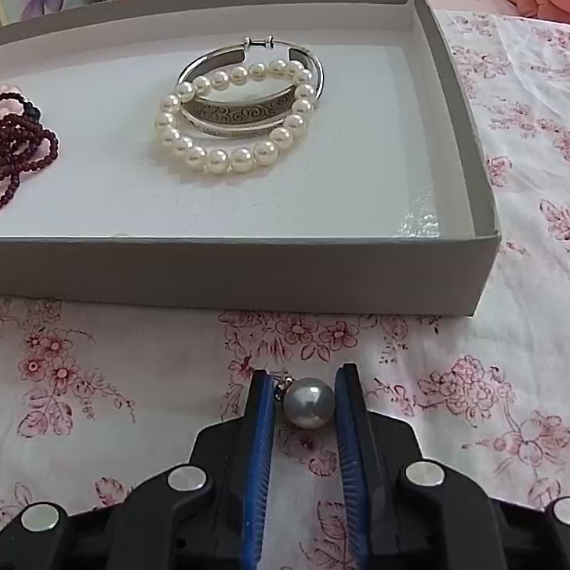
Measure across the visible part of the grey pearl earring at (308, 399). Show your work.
Physical span: about 1.4 cm
Edges: (308, 378), (308, 430)
Apparent span = 430 - 378 = 52 px
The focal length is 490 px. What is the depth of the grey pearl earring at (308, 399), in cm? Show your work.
Depth = focal length * physical span / apparent span = 490 * 1.4 / 52 = 13.2 cm
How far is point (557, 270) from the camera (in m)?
0.151
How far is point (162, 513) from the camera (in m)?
0.064
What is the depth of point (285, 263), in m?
0.124
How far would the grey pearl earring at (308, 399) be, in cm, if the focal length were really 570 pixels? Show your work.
Depth = focal length * physical span / apparent span = 570 * 1.4 / 52 = 15.3 cm
